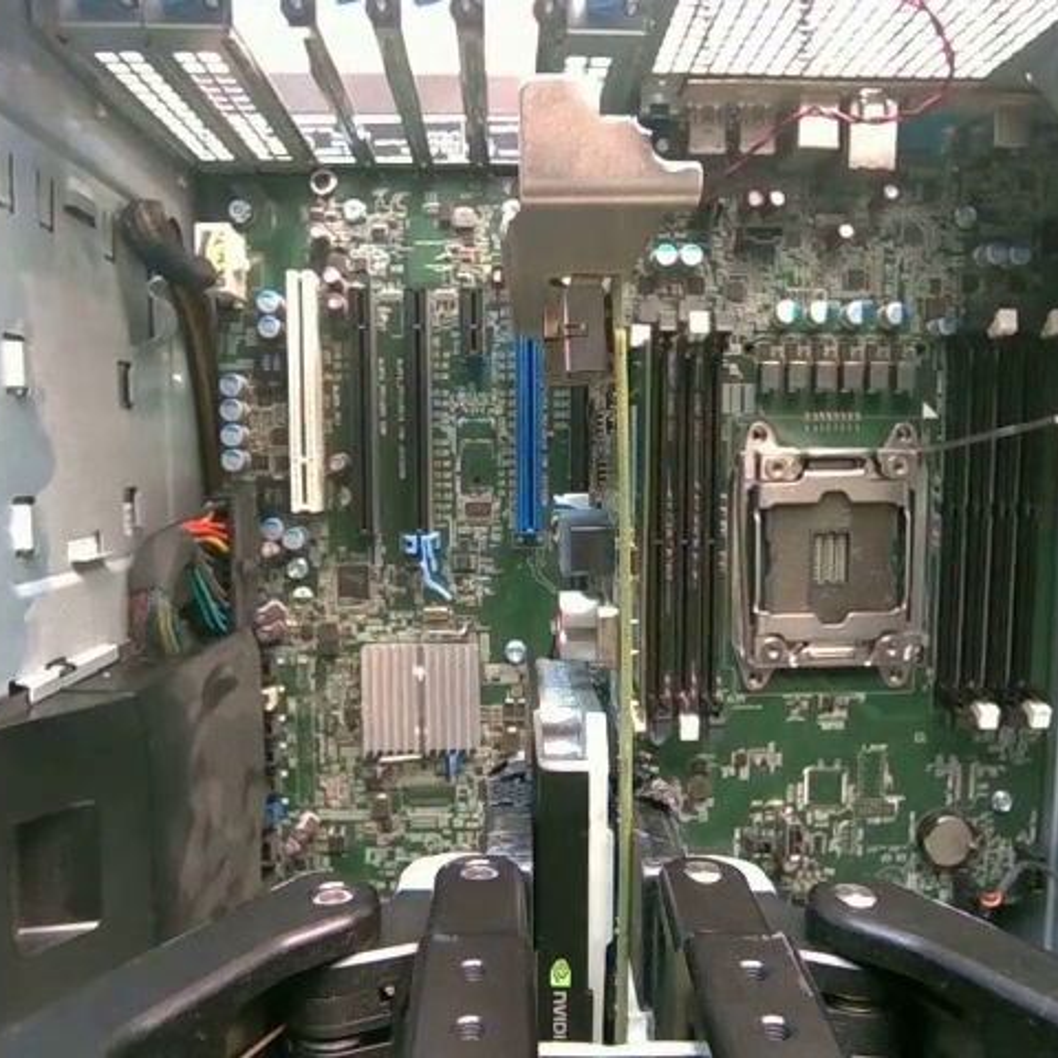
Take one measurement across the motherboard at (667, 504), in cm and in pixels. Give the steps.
Real size ≈ 30.5 cm
Edges: (258, 498), (1052, 510)
Apparent size = √((1052 - 258)² + (510 - 498)²) = 794 px
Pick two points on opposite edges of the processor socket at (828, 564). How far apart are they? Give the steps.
Real size ≈ 8.4 cm
Edges: (828, 448), (828, 666)
Apparent size = 666 - 448 = 218 px
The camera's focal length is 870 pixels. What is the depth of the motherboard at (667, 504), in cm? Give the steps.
Depth = focal length × real size / apparent size = 870 × 30.5 / 794 = 33.4 cm
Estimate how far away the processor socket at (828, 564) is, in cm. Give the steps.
Depth = focal length × real size / apparent size = 870 × 8.4 / 218 = 33.5 cm
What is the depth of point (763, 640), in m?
0.333
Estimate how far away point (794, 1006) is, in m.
0.077
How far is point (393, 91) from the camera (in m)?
0.251
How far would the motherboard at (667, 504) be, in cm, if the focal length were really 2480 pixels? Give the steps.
Depth = focal length × real size / apparent size = 2480 × 30.5 / 794 = 95.3 cm
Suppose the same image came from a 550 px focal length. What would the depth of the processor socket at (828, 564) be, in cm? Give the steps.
Depth = focal length × real size / apparent size = 550 × 8.4 / 218 = 21.2 cm
